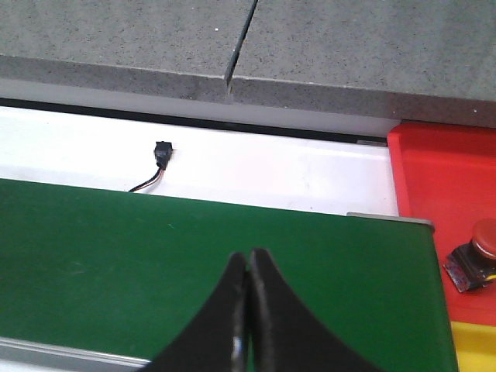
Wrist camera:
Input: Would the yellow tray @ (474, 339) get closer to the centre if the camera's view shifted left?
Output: No.
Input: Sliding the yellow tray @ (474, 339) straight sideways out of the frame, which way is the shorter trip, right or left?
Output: Right.
